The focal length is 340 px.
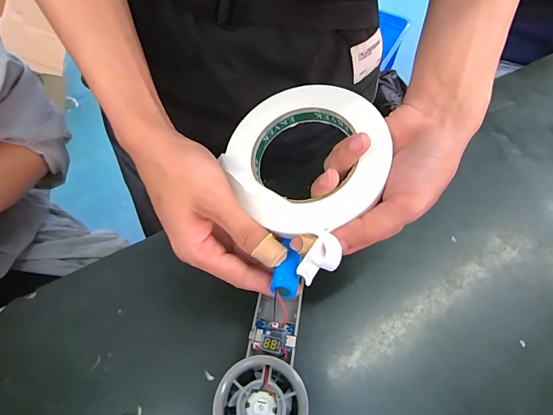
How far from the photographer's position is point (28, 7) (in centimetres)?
110.5

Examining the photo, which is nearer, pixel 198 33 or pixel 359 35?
pixel 198 33

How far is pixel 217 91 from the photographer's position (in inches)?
12.81

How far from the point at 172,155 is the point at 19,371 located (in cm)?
20.7

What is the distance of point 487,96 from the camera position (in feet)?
0.747

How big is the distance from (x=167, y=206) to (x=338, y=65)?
0.787ft

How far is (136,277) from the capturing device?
30.5 cm

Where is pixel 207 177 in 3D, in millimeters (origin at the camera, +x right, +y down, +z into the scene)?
(-45, -20, 220)

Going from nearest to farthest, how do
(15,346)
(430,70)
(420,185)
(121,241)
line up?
(420,185) < (430,70) < (15,346) < (121,241)

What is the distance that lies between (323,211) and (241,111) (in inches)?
6.21

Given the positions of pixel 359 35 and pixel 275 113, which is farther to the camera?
pixel 359 35

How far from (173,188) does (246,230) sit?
0.175 ft

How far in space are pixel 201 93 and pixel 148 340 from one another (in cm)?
23.0

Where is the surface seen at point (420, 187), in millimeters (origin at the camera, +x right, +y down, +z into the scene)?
(90, -12, 210)

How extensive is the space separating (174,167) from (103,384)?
176 millimetres

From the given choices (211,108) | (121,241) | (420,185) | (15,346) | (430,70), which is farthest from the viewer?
(121,241)

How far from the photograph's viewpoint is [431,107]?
232 millimetres

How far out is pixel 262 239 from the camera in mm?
226

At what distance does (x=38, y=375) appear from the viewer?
0.260 meters

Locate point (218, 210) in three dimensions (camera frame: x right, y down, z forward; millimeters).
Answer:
(-37, 2, 218)

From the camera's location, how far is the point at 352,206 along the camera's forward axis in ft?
0.737

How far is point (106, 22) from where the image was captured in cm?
23.1

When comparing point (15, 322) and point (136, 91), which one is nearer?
point (136, 91)
